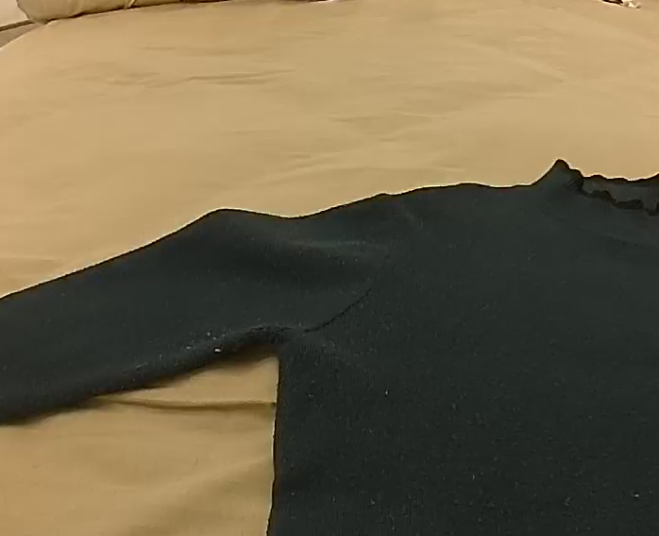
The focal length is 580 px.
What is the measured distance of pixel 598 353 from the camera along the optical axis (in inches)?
11.52

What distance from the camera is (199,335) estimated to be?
320 millimetres

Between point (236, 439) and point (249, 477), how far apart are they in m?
0.02

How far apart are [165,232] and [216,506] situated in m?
0.24

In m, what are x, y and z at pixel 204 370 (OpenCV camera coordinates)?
(-0.068, 0.052, 0.308)

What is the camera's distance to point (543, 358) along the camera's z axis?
0.957 feet

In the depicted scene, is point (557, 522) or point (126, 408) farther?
point (126, 408)

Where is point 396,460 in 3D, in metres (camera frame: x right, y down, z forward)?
(0.029, 0.084, 0.248)

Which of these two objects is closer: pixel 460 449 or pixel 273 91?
pixel 460 449

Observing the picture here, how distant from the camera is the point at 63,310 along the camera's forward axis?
352 mm

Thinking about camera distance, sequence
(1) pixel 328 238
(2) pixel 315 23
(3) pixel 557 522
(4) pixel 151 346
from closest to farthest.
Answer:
(3) pixel 557 522, (4) pixel 151 346, (1) pixel 328 238, (2) pixel 315 23

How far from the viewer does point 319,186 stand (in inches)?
18.27

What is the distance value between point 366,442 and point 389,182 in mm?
257

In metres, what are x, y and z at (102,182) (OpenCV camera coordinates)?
(-0.205, -0.083, 0.501)

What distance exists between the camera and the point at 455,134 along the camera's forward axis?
1.778 ft

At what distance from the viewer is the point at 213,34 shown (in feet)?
2.97

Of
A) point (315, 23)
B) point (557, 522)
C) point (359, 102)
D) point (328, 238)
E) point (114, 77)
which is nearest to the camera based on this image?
point (557, 522)

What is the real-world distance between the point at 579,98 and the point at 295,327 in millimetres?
510

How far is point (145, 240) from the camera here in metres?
0.42

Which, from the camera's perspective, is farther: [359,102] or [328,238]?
[359,102]

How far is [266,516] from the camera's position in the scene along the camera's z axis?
0.24 meters

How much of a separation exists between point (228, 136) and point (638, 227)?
0.37 m

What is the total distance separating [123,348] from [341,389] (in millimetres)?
131
